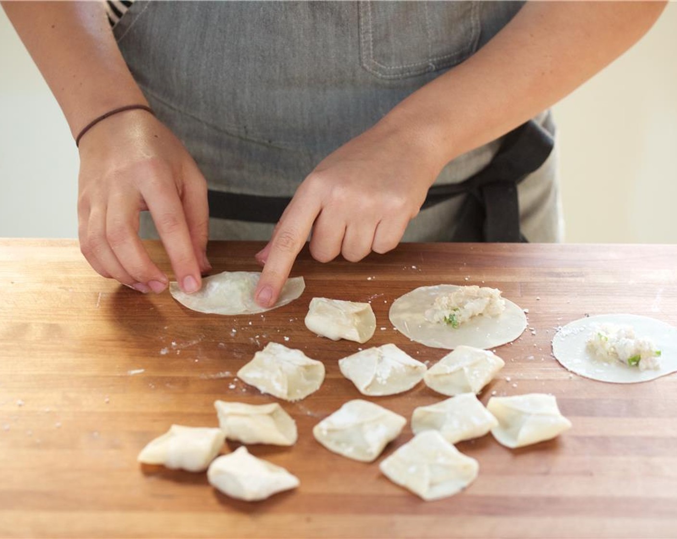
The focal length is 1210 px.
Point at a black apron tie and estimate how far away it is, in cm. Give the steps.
Position in the image: (481, 190)
Endpoints: (210, 215), (546, 158)
Size in pixels = √((546 − 210)² + (215 − 158)²) = 341 px
Real size ≈ 26.4 cm
Distance from the camera = focal length × real size / size in pixels = 1210 × 26.4 / 341 = 93.7 cm
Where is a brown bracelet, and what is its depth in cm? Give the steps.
Position in the image: (107, 116)
Endpoints: (75, 137), (149, 106)
Size in pixels = √((149 − 75)² + (137 − 106)²) = 80 px
Real size ≈ 5.5 cm
Distance from the camera = focal length × real size / size in pixels = 1210 × 5.5 / 80 = 83.2 cm
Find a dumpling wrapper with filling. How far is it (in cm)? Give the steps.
Position in the image: (233, 293)
Endpoints: (172, 295), (305, 288)
Size in pixels = √((305 − 172)² + (295 − 288)²) = 133 px
Real size ≈ 9.1 cm
Distance from the camera = focal length × real size / size in pixels = 1210 × 9.1 / 133 = 82.8 cm
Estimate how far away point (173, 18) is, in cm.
88.9
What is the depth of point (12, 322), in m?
0.799
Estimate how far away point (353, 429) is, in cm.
69.0
